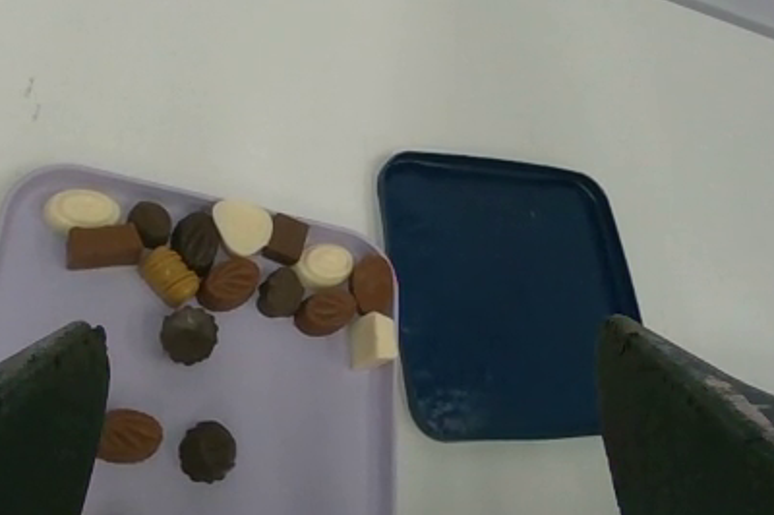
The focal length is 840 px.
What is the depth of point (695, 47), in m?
0.753
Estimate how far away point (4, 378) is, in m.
0.111
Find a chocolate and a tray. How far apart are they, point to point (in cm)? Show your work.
Chocolate: pixel (206, 442), depth ~ 40.8 cm
Tray: pixel (502, 237), depth ~ 55.7 cm
Gap in the image plane ~ 19.6 cm
Depth gap = 55.7 - 40.8 = 14.9 cm
Straight-line distance = sqrt(gap in the image plane**2 + depth gap**2) = sqrt(19.6**2 + 14.9**2) = 24.6 cm
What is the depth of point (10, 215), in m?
0.421
